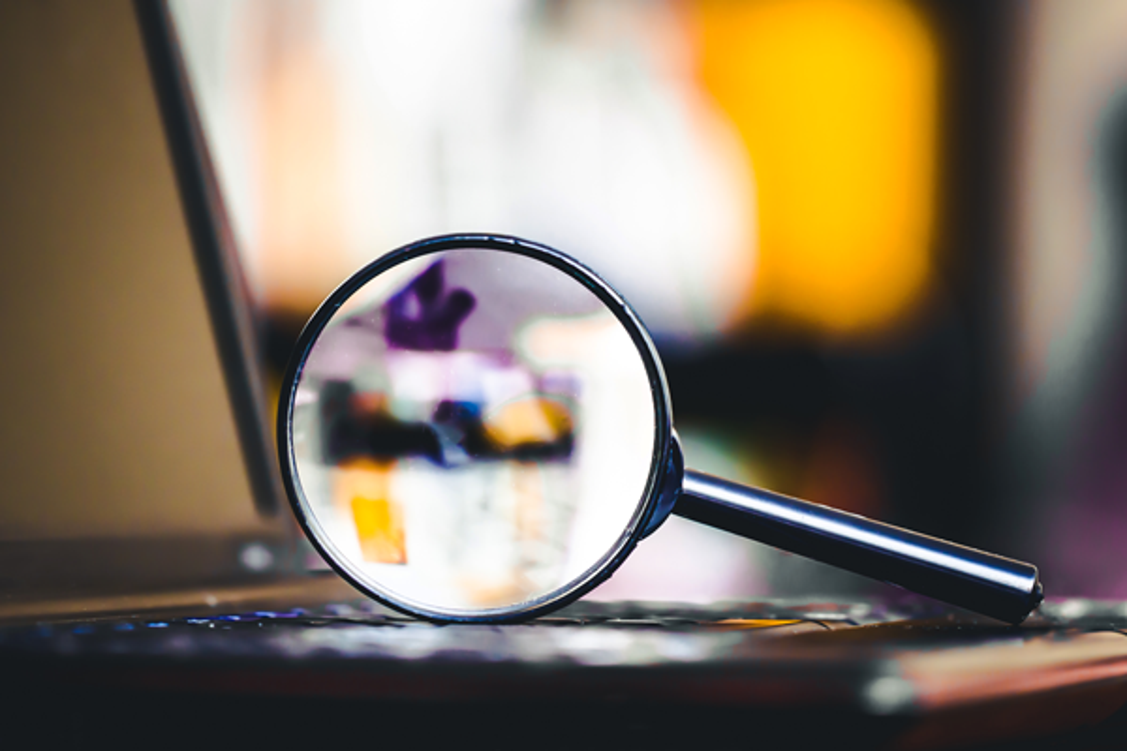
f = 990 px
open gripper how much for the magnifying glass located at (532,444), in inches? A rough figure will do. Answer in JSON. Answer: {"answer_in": 3}
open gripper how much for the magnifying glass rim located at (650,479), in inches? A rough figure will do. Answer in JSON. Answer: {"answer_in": 3}
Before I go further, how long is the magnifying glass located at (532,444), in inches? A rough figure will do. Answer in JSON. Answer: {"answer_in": 6}
